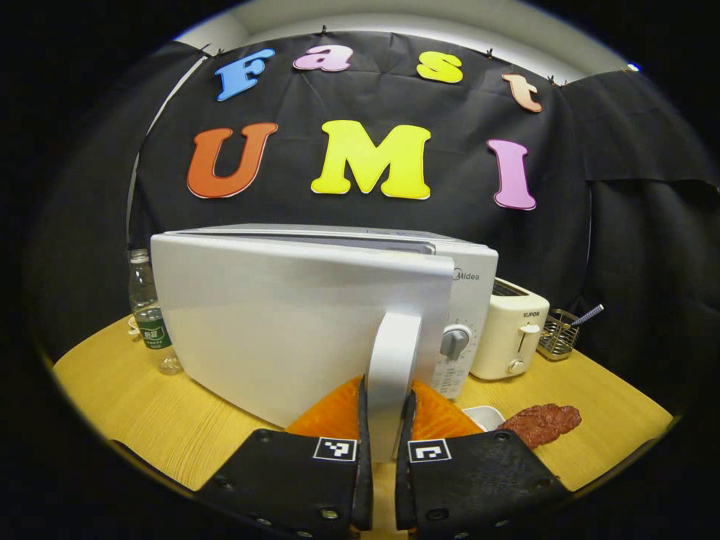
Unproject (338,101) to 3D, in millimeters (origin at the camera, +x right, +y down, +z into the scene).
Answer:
(-95, -632, 608)

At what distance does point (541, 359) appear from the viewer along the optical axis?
13.10 inches

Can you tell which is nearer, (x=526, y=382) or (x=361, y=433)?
(x=361, y=433)

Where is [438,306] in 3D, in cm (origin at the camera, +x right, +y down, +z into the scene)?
(4.1, 2.2, 11.9)

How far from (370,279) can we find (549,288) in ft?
2.836

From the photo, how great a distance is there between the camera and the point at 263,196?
2.097ft

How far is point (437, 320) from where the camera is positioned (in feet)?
0.398

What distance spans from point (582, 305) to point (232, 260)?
1.093m

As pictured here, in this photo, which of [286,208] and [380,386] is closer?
[380,386]

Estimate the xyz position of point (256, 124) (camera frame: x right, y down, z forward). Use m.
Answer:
(-0.361, -0.536, 0.597)

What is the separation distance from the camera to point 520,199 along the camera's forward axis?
619 millimetres

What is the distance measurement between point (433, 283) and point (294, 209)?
2.033ft

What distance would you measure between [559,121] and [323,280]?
4.017 feet

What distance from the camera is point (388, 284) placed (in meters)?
0.121

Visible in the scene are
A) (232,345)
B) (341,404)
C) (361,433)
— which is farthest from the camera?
(232,345)

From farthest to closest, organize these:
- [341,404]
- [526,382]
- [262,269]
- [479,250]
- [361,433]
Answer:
[526,382] > [479,250] > [262,269] > [341,404] > [361,433]

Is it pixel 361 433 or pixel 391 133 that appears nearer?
pixel 361 433

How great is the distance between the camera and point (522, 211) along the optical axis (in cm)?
62.4

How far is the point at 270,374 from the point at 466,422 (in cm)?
14.0

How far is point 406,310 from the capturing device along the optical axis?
4.80 inches

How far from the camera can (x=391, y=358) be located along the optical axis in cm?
10.3

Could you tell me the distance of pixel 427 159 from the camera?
631 mm

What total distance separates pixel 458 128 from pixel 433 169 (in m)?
0.213
